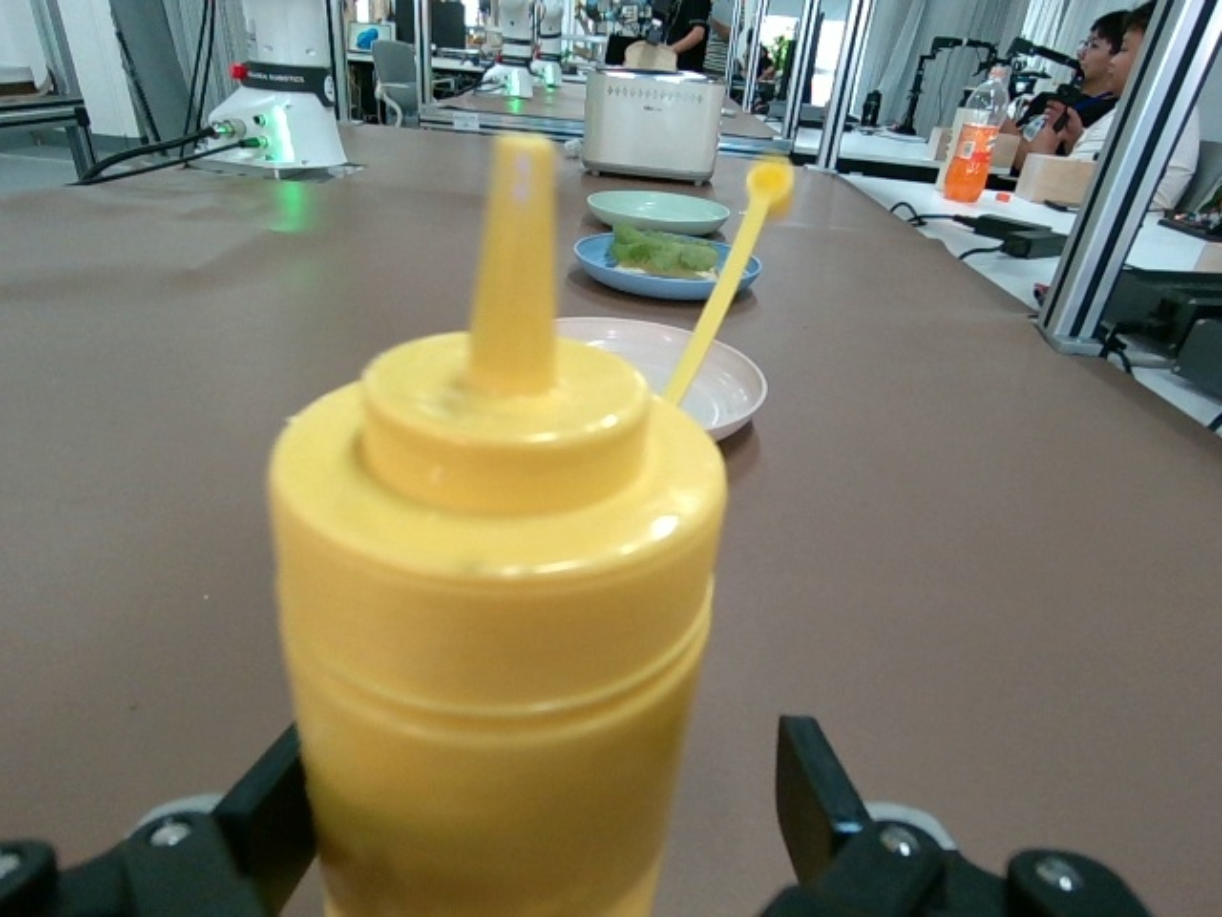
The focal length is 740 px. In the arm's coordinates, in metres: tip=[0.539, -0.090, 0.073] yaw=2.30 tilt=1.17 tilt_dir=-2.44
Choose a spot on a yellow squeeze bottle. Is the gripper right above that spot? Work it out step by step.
Yellow squeeze bottle: at (499, 514)
Going straight down, the gripper lands: below the picture
Offset right in the picture: about -0.010 m
Offset up in the picture: about -0.037 m (measured in the arm's xy plane; from this camera angle, the point appears above the landing spot)
Picture right, in the arm's axes = (cos(yaw), sin(yaw)) = (cos(2.30), sin(2.30)) = (-0.666, 0.746)
Picture up, in the arm's axes = (-sin(yaw), cos(yaw)) = (-0.746, -0.666)
Move = offset right * picture right + offset up * picture up = -0.010 * (-0.666, 0.746) + (-0.037) * (-0.746, -0.666) = (0.034, 0.017) m
New position = tip + move = (0.539, -0.090) + (0.034, 0.017) = (0.573, -0.073) m
Length of the move = sqrt(0.034^2 + 0.017^2) = 0.038 m
Lined up (within 0.02 m)? 0.038 >= 0.02, so no
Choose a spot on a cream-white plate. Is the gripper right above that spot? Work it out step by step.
Cream-white plate: at (728, 392)
Going straight down, the gripper lands: below the picture
Offset right in the picture: about 0.098 m
Offset up in the picture: about 0.355 m
Picture right, in the arm's axes = (cos(yaw), sin(yaw)) = (cos(2.30), sin(2.30)) = (-0.666, 0.746)
Picture up, in the arm's axes = (-sin(yaw), cos(yaw)) = (-0.746, -0.666)
Move = offset right * picture right + offset up * picture up = 0.098 * (-0.666, 0.746) + 0.355 * (-0.746, -0.666) = (-0.330, -0.163) m
New position = tip + move = (0.539, -0.090) + (-0.330, -0.163) = (0.209, -0.253) m
Length of the move = sqrt((-0.330)^2 + (-0.163)^2) = 0.368 m
Lined up (within 0.02 m)? 0.368 >= 0.02, so no
